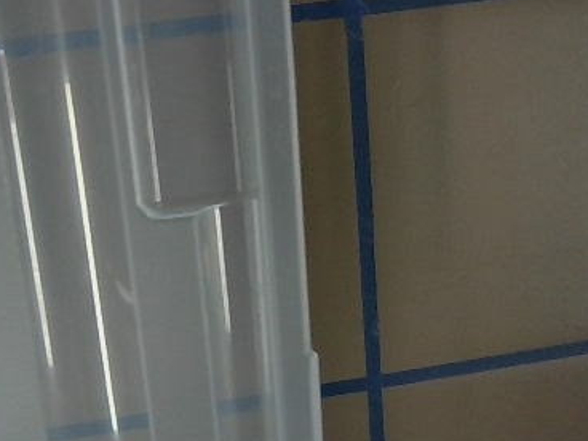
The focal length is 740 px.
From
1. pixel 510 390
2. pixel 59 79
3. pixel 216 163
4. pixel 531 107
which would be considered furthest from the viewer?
pixel 510 390

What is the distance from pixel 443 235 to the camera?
482 millimetres

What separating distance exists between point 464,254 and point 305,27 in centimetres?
17.7

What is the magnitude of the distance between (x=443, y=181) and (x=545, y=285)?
0.339 ft

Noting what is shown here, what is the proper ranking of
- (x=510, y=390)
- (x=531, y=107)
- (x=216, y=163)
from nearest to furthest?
(x=216, y=163)
(x=531, y=107)
(x=510, y=390)

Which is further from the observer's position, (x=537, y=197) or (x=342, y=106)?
(x=537, y=197)

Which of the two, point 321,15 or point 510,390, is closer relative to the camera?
point 321,15

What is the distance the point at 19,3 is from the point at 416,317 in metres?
0.308

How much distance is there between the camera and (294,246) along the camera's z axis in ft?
0.931

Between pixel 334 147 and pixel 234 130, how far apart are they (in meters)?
0.062

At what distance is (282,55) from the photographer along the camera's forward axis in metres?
0.272

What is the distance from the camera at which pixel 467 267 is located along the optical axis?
49.2 centimetres

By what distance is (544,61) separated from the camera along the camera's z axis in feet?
1.525

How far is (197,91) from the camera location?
1.391ft

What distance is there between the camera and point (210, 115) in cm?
42.9

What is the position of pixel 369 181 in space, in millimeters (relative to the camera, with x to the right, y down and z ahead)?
(46, -24, 462)

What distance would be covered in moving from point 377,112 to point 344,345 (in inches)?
5.95

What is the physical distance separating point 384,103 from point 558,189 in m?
0.129

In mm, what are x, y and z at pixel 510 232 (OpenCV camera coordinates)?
(137, 7, 491)

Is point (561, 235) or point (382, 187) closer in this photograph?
point (382, 187)

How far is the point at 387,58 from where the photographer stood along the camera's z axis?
44.4 centimetres

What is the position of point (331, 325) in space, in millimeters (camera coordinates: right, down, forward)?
(24, 67, 482)

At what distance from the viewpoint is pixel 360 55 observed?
1.443 ft
